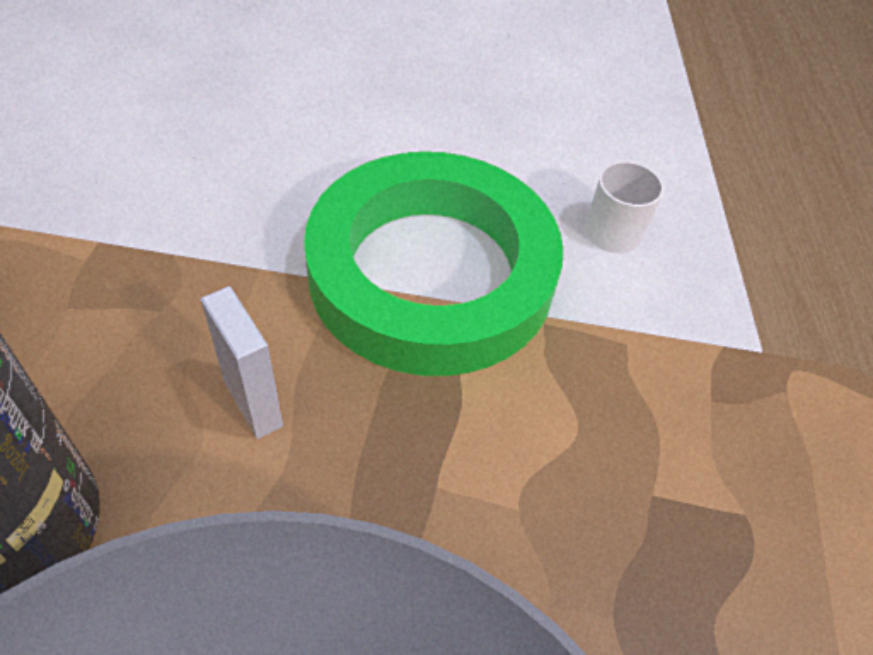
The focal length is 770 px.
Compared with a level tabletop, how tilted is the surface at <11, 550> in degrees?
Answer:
~90°
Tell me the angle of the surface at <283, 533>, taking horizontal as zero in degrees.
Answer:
~64°
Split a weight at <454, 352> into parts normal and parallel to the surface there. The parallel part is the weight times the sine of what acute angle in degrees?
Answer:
~89°
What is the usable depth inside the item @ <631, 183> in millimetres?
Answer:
~30 mm
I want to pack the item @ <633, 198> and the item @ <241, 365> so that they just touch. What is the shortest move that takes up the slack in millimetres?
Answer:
~176 mm
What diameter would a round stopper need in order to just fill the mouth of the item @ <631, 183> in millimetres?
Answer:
~28 mm
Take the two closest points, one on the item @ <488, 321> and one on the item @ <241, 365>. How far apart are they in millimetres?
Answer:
~39 mm
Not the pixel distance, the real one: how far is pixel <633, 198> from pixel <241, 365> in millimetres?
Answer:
~220 mm
